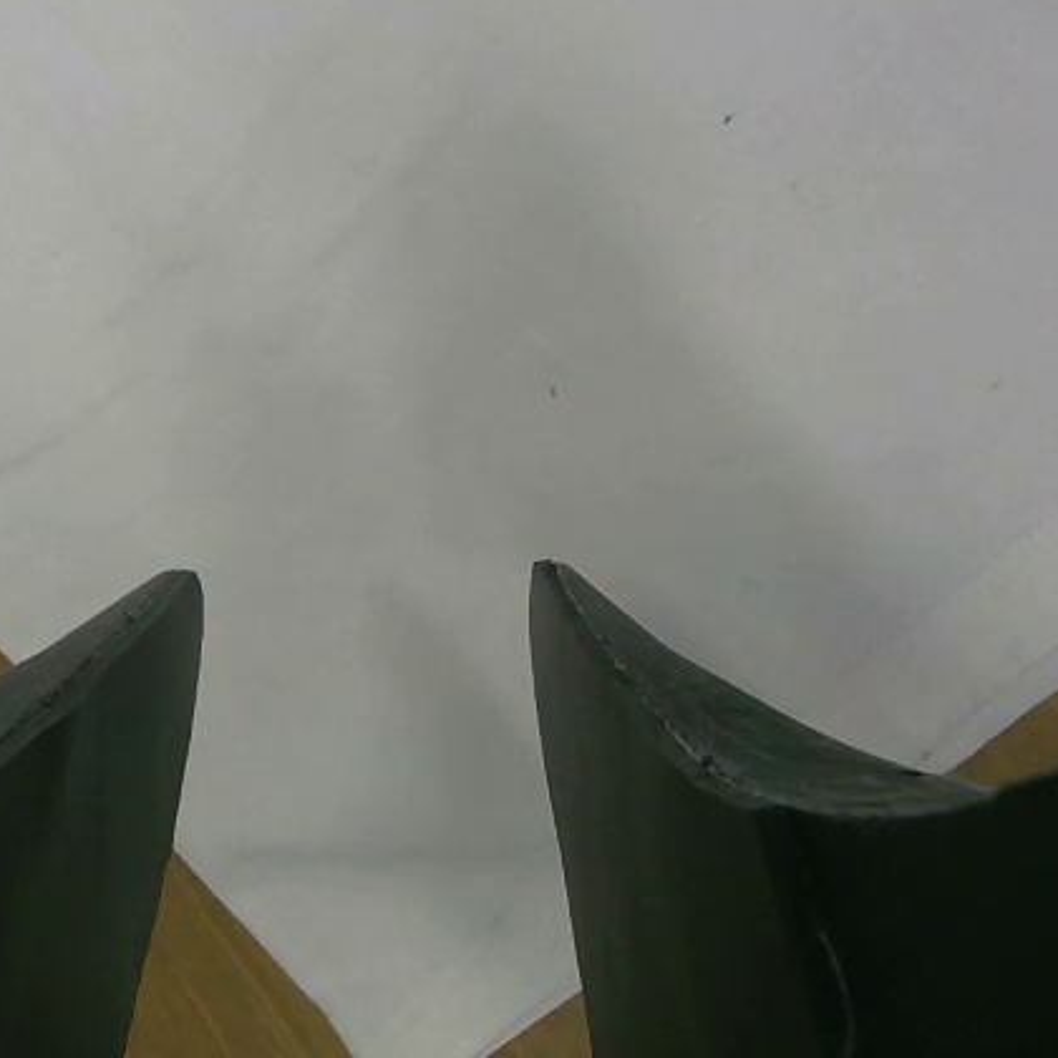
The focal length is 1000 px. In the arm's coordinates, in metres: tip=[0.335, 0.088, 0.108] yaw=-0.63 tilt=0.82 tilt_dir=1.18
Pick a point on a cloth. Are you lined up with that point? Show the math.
Cloth: at (351, 238)
Where the gripper would land if it went straight down: (461, 515)
Error right in the picture ~ -0.024 m
Error up in the picture ~ 0.064 m
Picture right, in the arm's axes = (cos(yaw), sin(yaw)) = (cos(-0.63), sin(-0.63)) = (0.808, -0.589)
Picture up, in the arm's axes = (-sin(yaw), cos(yaw)) = (0.589, 0.808)
Move = error right * picture right + error up * picture up = -0.024 * (0.808, -0.589) + 0.064 * (0.589, 0.808) = (0.018, 0.066) m
New position = tip + move = (0.335, 0.088) + (0.018, 0.066) = (0.353, 0.154) m
Distance to move = sqrt(0.018**2 + 0.066**2) = 0.068 m
Lined up (within 0.02 m)? 0.068 >= 0.02, so no
